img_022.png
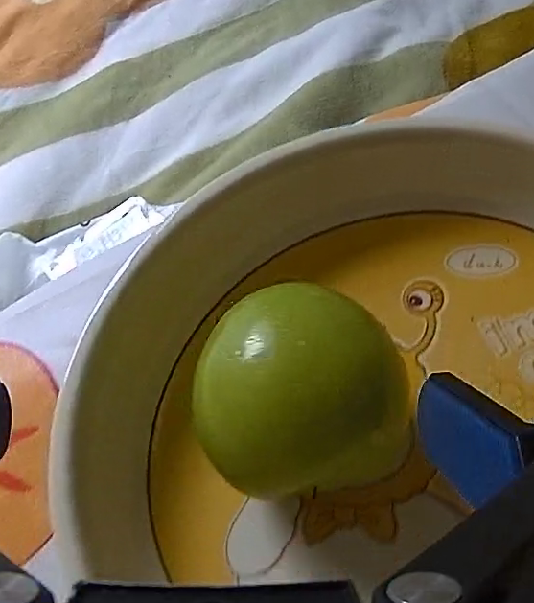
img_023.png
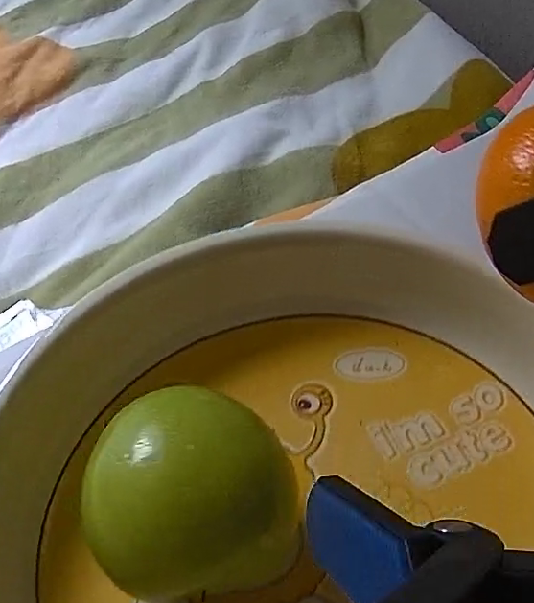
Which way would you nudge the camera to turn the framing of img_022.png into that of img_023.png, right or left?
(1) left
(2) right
2
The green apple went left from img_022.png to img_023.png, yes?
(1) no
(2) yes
2
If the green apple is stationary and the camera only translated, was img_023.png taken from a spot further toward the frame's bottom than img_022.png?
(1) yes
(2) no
2
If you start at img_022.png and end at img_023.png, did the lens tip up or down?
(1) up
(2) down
1
